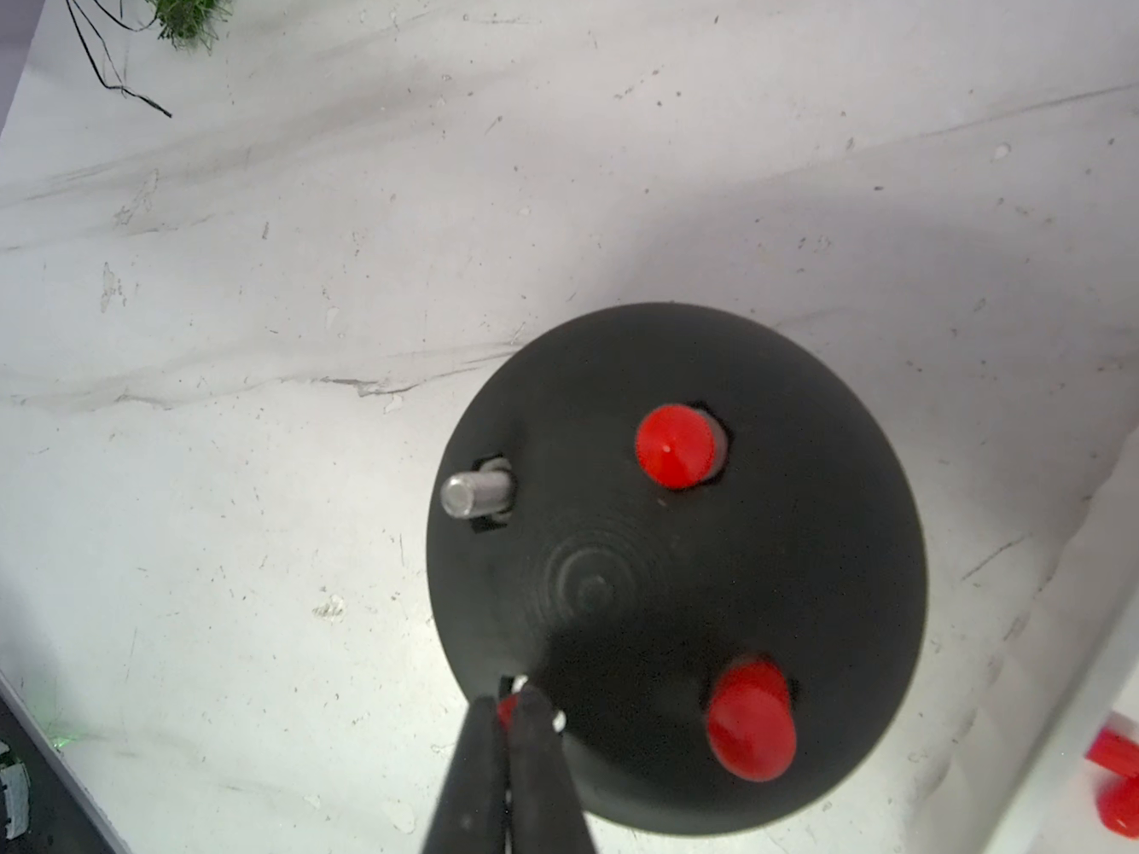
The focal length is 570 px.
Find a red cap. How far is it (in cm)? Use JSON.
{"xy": [746, 718], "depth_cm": 8.3}
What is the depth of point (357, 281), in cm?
27.6
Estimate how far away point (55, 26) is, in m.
0.404
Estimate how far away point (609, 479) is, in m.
0.105
